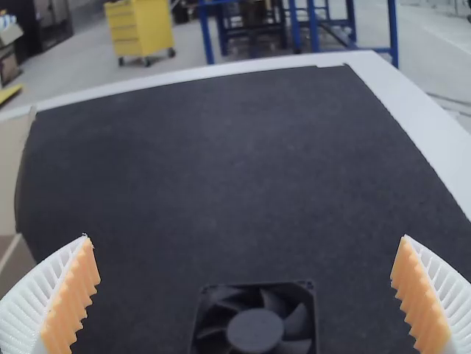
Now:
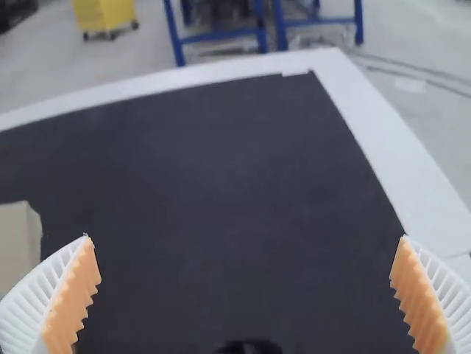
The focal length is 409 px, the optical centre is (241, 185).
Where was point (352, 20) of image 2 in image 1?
[388, 50]
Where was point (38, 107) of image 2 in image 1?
[64, 96]
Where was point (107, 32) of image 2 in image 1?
[143, 58]
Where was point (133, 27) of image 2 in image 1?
[170, 55]
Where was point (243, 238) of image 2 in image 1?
[269, 193]
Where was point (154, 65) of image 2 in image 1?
hidden
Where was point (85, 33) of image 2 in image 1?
[121, 58]
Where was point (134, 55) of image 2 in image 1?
hidden
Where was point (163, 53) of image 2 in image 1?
hidden
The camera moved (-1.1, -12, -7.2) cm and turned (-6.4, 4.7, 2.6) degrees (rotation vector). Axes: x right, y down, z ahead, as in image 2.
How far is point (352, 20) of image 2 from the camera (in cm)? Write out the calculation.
Match in image 1: (388, 50)
Lens distortion: too large to triangulate
Depth by eye ≈ 294.8 cm
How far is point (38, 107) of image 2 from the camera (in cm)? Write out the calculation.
Match in image 1: (64, 96)
Lens distortion: too large to triangulate
Depth by eye ≈ 108.9 cm
